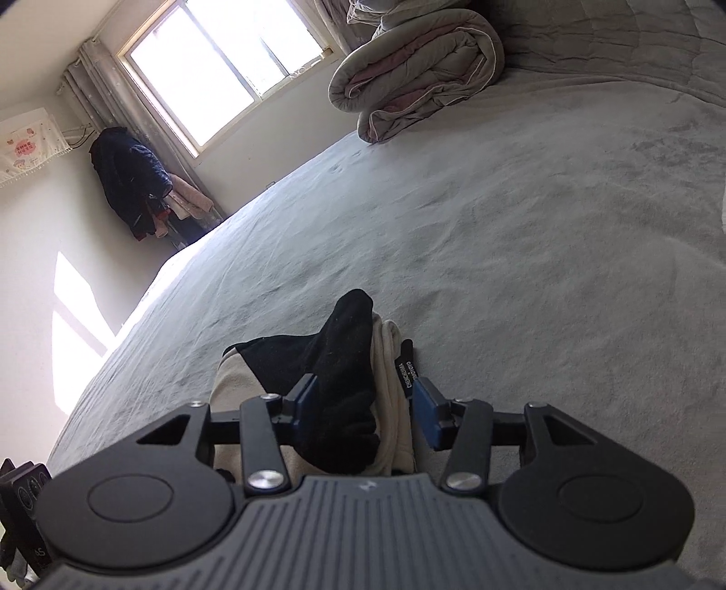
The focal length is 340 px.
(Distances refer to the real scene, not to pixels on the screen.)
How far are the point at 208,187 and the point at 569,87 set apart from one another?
266.8 centimetres

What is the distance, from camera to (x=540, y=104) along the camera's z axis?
44.3cm

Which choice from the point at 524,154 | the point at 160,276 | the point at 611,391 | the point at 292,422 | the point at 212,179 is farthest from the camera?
the point at 212,179

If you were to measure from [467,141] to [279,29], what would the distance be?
237.1 centimetres

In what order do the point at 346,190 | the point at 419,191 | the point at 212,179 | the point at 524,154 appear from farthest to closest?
the point at 212,179 > the point at 346,190 > the point at 419,191 > the point at 524,154

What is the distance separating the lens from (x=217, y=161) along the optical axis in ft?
7.70

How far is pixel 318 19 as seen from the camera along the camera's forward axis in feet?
5.59

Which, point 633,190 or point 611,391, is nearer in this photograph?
point 611,391

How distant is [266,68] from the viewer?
2.05 metres

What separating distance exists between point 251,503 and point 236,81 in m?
2.83

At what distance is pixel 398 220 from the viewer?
1.427 ft

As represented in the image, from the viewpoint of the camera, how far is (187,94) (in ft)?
6.82

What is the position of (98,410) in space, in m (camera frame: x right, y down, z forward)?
(-0.754, 0.312, 0.695)

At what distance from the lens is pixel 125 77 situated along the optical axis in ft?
5.80

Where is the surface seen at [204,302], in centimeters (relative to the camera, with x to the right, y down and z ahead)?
(-37.0, 0.5, 71.8)

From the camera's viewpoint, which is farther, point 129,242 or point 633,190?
point 129,242

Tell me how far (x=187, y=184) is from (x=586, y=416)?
2.78 meters

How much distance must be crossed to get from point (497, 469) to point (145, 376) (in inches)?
28.81

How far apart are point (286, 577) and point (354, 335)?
0.527 feet

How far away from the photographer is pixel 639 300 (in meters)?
0.16

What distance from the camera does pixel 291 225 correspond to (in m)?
0.73

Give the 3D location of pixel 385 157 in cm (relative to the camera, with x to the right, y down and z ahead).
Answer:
(4.7, -32.2, 70.9)

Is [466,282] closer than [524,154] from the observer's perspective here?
Yes
